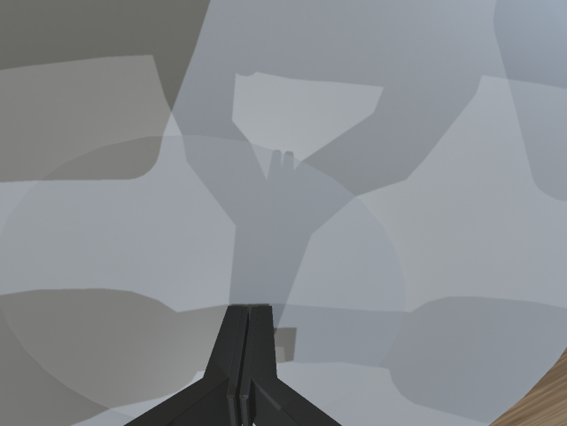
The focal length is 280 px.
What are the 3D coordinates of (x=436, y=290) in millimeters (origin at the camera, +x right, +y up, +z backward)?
(48, -24, -89)

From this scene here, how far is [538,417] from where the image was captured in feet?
0.469

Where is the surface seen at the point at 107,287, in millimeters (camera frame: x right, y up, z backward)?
(-54, -23, -87)

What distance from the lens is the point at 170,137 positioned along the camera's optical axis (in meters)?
0.066

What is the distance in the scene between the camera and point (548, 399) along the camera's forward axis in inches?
5.33

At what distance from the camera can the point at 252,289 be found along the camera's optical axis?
89mm

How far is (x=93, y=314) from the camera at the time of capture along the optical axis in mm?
92

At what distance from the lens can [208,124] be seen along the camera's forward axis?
6.4 centimetres

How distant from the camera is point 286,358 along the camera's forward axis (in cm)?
10.6

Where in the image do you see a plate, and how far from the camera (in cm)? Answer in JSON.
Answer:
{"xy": [282, 201], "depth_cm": 7.5}

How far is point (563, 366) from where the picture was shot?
12.3 centimetres
